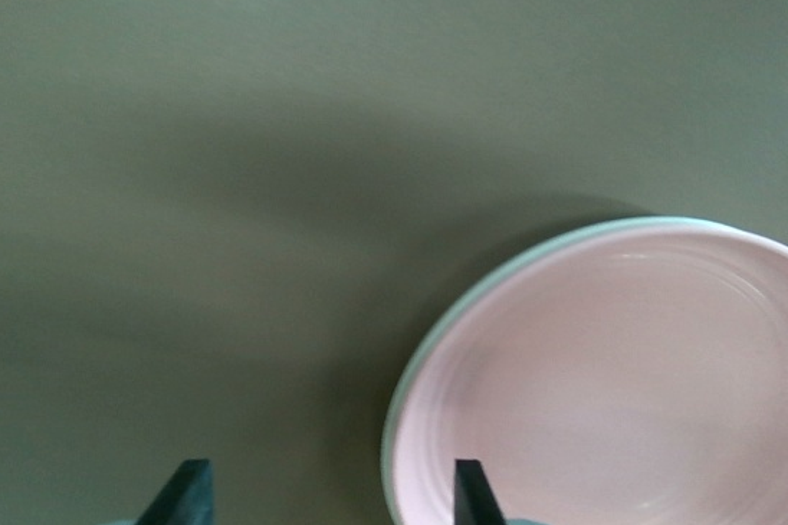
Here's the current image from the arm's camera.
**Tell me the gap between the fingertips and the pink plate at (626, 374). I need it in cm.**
Right now, the pink plate is 14.5 centimeters from the gripper tips.

